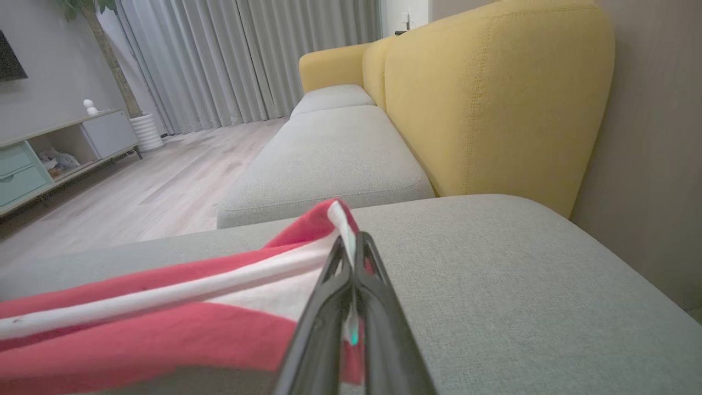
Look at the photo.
how far is it the low cabinet @ (60,148) to the point at (562,200)
A. 131.3 in
B. 72.2 in
-> A
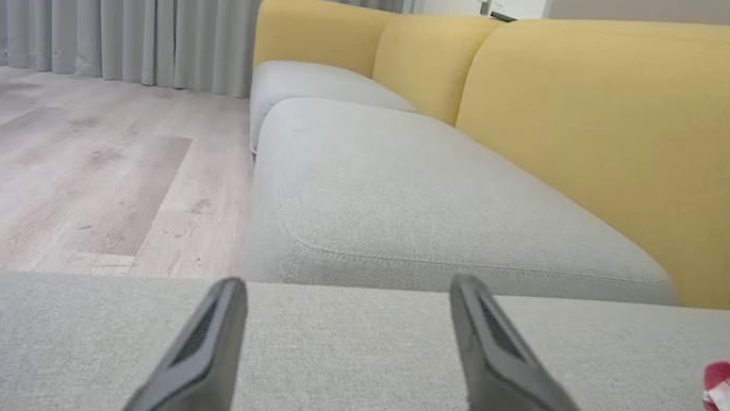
how far is it the point at (215,190) to the point at (188,244)
A. 17.7 in
B. 11.0 in
-> A
